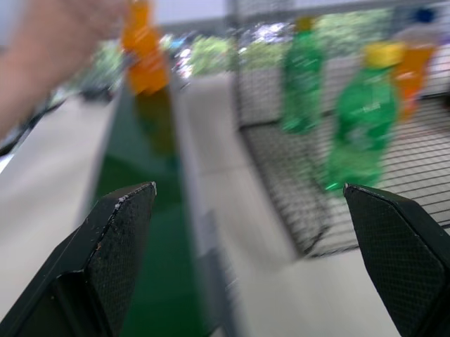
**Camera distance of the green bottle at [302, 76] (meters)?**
Close to 0.372 m.

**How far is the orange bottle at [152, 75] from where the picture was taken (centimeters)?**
It's 43.9 cm away.

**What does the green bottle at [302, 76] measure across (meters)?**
I'd put it at 0.051 m.

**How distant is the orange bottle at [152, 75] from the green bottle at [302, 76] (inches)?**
Around 9.1 in, point to point.

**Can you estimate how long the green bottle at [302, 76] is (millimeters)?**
around 160 mm

